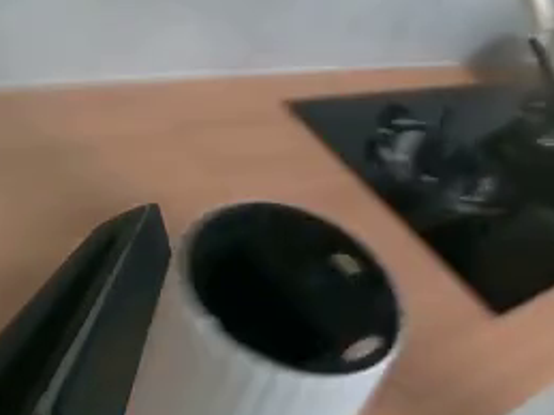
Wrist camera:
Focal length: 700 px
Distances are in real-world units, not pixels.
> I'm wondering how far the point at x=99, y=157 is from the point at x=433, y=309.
38.9 cm.
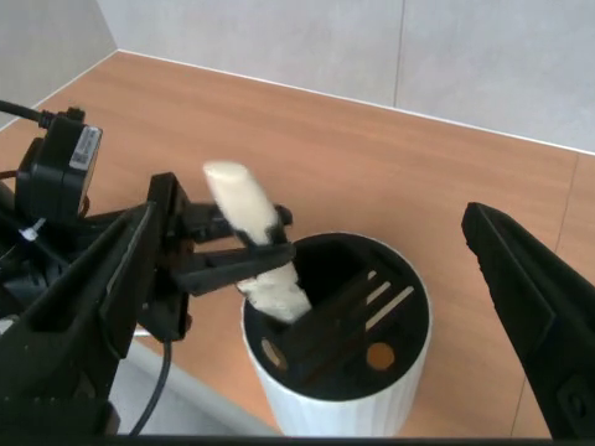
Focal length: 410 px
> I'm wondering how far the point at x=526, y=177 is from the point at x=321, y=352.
49.4 cm.
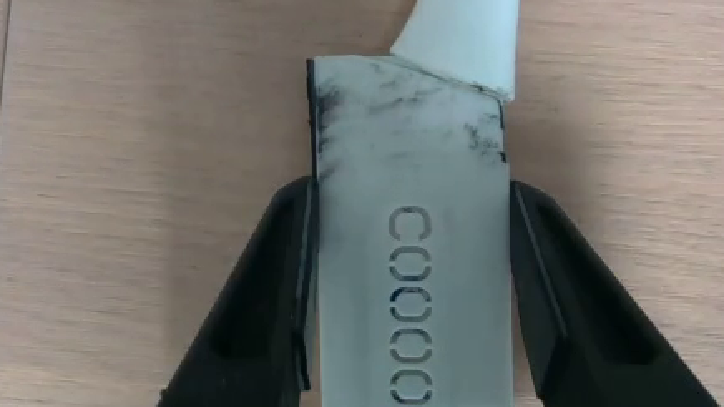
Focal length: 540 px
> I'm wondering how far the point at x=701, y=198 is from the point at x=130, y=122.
14.8 cm.
